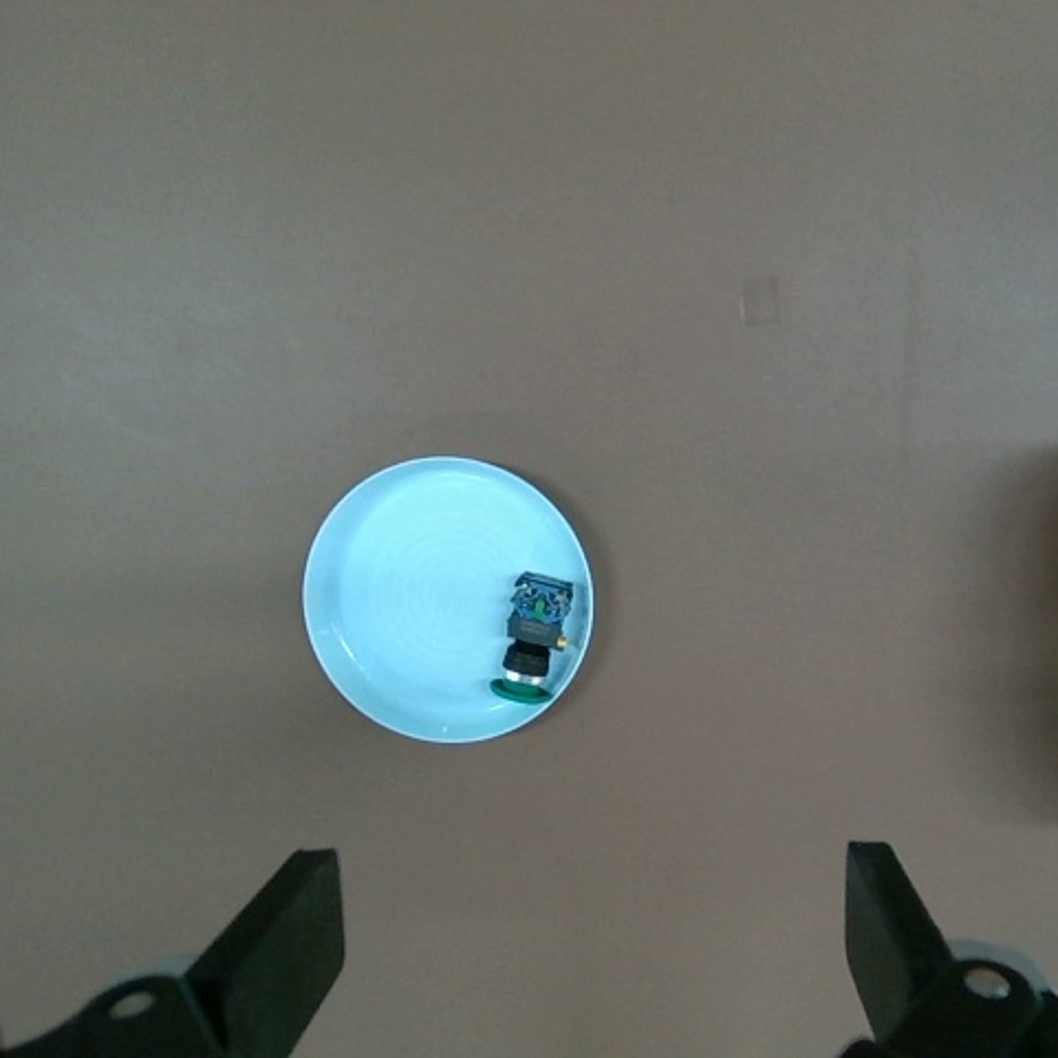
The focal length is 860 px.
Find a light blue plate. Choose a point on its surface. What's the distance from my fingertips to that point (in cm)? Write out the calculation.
Where the fingertips would meet: pixel (599, 861), depth ≈ 16.4 cm
Light blue plate: pixel (417, 556), depth ≈ 55.4 cm
Forward = object depth - fingertip depth = 55.4 - 16.4 = 39.0 cm
Right of the fingertips ≈ -14.2 cm
Down from the fingertips ≈ -5.1 cm
Distance = √(forward² + right² + down²) = √(39.0² + (-14.2)² + (-5.1)²) = 41.8 cm
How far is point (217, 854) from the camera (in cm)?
58.3
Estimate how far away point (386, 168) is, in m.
0.529
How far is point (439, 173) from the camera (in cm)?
52.9
